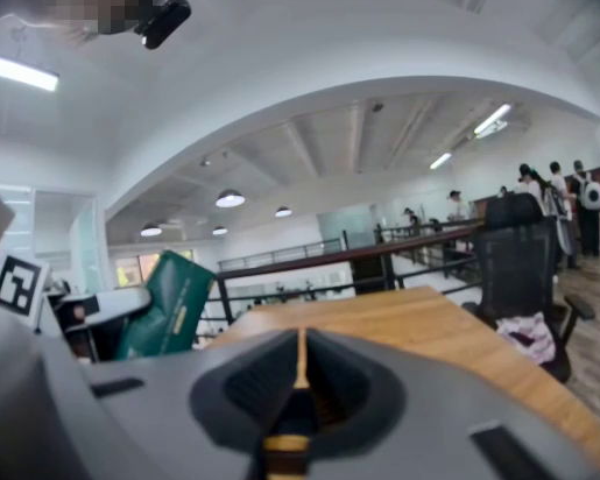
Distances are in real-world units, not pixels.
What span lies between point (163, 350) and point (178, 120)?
2.077 metres

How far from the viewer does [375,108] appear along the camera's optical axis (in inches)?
83.32

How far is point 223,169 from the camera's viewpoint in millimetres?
4433

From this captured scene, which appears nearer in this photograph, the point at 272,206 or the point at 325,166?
the point at 325,166

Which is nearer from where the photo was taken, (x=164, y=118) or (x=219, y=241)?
(x=164, y=118)

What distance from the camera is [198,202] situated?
18.911ft

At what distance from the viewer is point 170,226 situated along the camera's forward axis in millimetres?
4518

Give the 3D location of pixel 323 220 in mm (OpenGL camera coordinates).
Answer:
(900, 746, -6704)

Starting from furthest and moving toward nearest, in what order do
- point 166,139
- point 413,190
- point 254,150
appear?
point 413,190, point 254,150, point 166,139

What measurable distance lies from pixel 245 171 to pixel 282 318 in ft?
16.350

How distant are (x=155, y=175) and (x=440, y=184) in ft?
24.402

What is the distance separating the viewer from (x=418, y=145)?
4158 mm

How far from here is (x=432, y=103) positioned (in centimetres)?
243.7

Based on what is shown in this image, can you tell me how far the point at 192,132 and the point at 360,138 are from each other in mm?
3950

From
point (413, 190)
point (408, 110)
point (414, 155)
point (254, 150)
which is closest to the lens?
point (408, 110)

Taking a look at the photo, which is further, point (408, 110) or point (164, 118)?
point (408, 110)

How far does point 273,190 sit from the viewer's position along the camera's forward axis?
21.455ft

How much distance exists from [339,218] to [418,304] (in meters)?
6.131

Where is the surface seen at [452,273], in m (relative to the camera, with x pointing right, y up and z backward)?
(2.597, -0.554, -2.393)

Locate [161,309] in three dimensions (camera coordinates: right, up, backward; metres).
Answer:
(-0.163, -0.080, -0.166)

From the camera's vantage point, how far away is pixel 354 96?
1.081m

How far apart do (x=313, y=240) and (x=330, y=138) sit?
3.587m

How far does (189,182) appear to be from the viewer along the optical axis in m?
4.453
